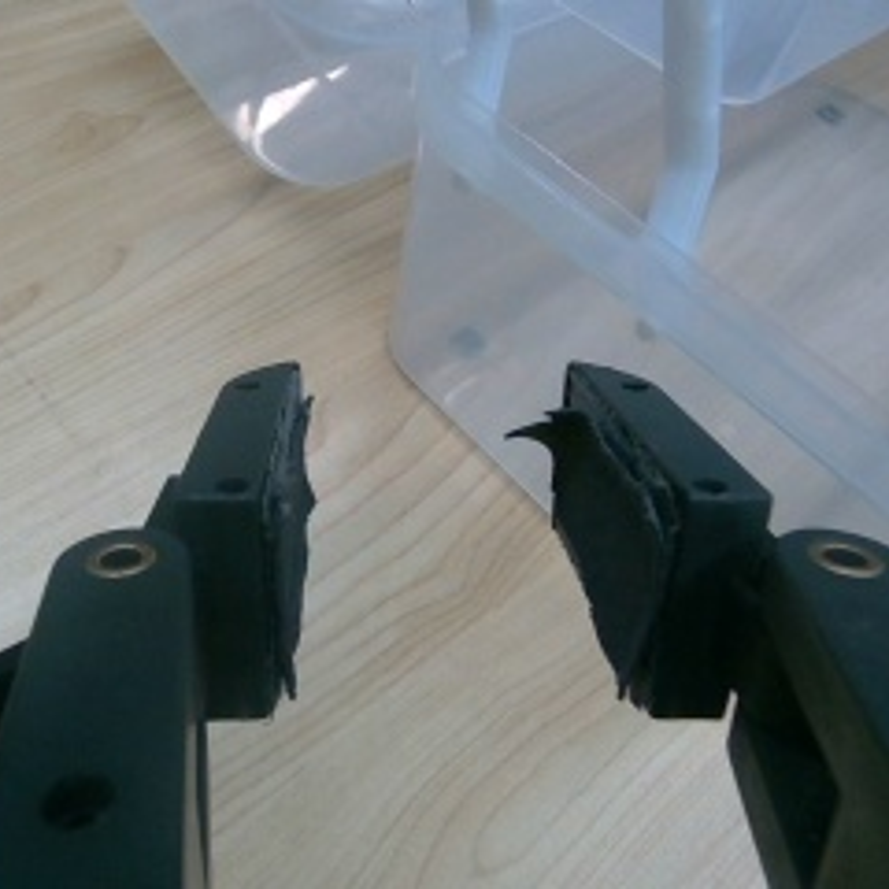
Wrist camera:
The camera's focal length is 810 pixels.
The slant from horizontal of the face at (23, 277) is 0°.
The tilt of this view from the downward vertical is 35°.
